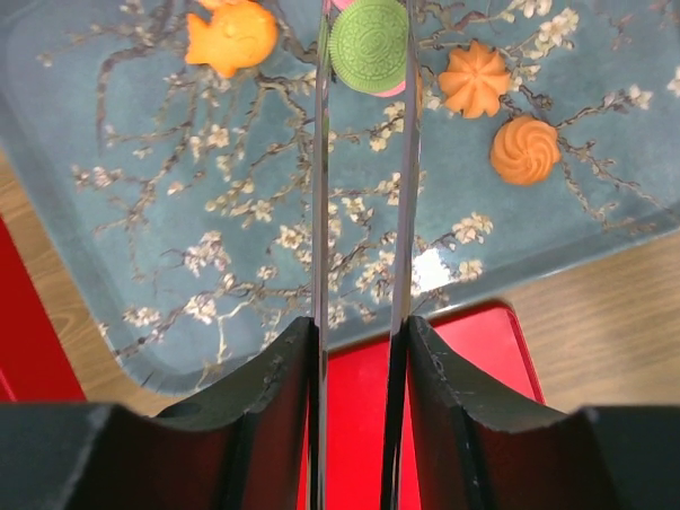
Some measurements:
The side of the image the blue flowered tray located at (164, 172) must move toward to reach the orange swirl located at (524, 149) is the right.
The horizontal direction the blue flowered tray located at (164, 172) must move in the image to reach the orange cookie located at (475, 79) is right.
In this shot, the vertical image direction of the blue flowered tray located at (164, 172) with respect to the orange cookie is down.
